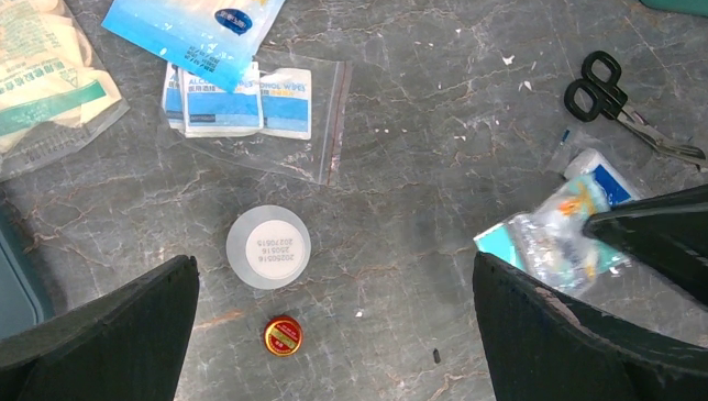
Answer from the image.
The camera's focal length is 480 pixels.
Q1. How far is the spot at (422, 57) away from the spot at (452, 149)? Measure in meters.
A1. ~0.073 meters

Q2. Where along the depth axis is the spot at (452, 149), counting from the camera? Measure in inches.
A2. ~14.1 inches

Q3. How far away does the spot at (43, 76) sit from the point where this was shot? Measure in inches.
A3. ~11.2 inches

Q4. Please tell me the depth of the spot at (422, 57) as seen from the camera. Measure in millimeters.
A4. ~360 millimeters

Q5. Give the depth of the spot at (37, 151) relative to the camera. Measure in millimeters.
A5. ~286 millimeters

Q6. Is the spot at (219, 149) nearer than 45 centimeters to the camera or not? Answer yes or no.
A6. Yes

